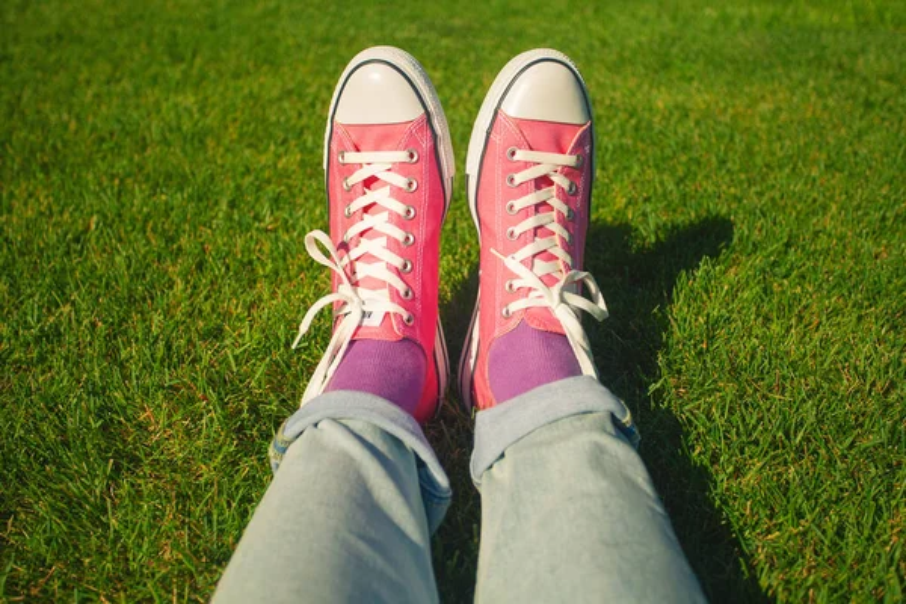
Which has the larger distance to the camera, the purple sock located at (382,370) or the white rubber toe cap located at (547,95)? The white rubber toe cap is the more distant one.
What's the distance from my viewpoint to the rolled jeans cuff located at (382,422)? Around 48.9 centimetres.
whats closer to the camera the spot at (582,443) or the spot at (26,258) It looks like the spot at (582,443) is nearer.
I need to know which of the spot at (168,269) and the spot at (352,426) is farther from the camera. It's the spot at (168,269).
